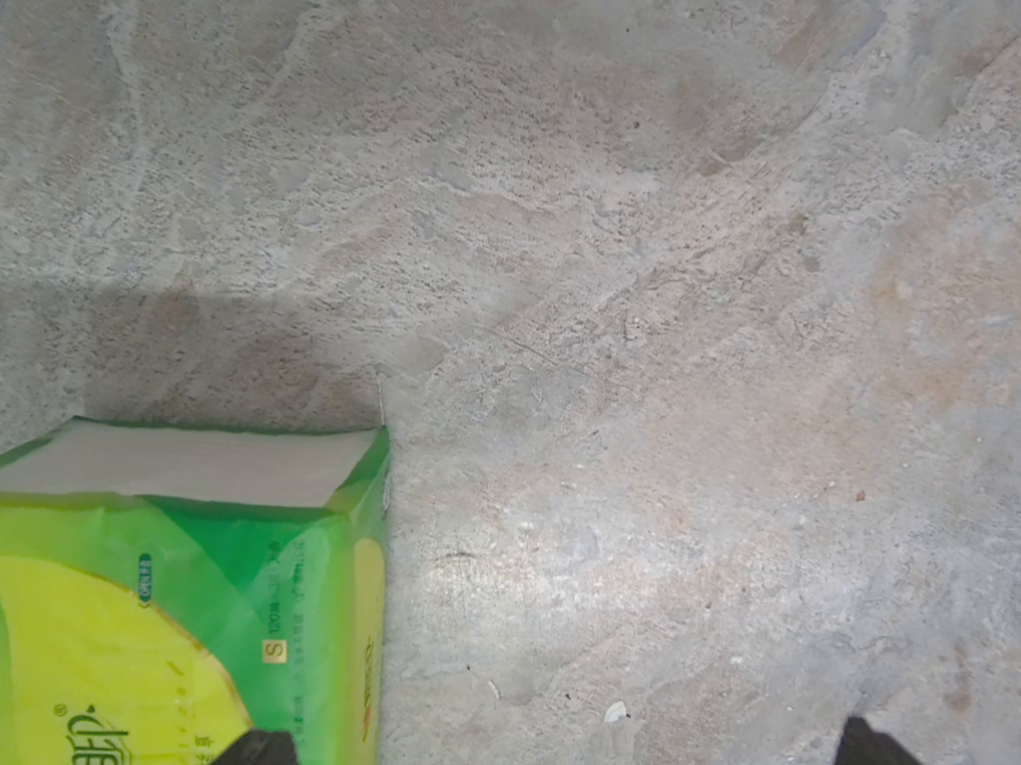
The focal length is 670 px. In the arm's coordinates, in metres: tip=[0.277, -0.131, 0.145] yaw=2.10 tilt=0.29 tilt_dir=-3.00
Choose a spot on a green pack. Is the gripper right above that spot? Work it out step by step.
Green pack: pixel (134, 630)
Spot straight below the gripper: (526, 455)
Offset right in the picture ≈ -0.093 m
Offset up in the picture ≈ -0.015 m
Picture right, in the arm's axes = (cos(yaw), sin(yaw)) = (cos(2.10), sin(2.10)) = (-0.505, 0.863)
Picture up, in the arm's axes = (-sin(yaw), cos(yaw)) = (-0.863, -0.505)
Move = offset right * picture right + offset up * picture up = -0.093 * (-0.505, 0.863) + (-0.015) * (-0.863, -0.505) = (0.060, -0.073) m
New position = tip + move = (0.277, -0.131) + (0.060, -0.073) = (0.337, -0.204) m
Length of the move = sqrt(0.060^2 + (-0.073)^2) = 0.094 m
Lined up (within 0.02 m)? 0.094 >= 0.02, so no
